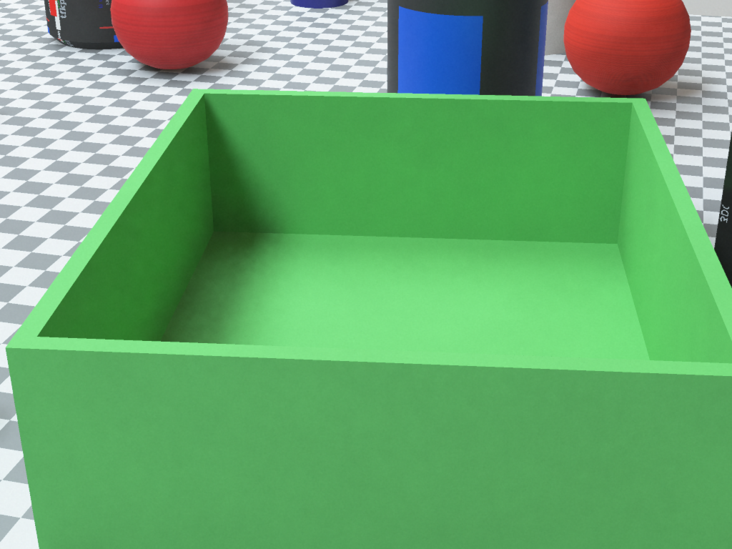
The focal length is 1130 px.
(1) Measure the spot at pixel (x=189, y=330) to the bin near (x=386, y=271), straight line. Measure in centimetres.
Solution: Approximately 8.2 centimetres.
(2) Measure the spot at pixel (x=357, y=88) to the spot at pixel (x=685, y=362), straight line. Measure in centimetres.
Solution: Approximately 41.9 centimetres.
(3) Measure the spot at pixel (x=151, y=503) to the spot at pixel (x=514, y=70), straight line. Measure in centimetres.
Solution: Approximately 25.9 centimetres.
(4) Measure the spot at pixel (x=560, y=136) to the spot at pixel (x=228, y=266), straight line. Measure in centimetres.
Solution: Approximately 13.7 centimetres.
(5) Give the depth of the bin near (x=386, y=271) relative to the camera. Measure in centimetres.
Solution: 42.9 centimetres from the camera.
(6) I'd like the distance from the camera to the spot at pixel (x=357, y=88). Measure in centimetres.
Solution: About 64.7 centimetres from the camera.
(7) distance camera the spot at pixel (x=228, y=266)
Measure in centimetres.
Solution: 43.4 centimetres, roughly.
